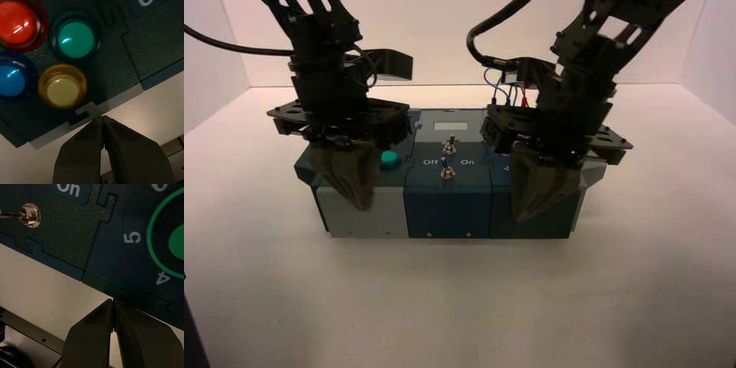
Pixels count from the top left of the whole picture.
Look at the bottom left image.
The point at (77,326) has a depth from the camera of 0.085m.
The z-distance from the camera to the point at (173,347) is 0.068m.
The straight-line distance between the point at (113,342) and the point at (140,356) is 0.195m.
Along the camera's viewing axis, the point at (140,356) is 0.069m out.
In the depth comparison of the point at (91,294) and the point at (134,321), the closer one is the point at (134,321).
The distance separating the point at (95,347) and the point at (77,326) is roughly 0.018m.
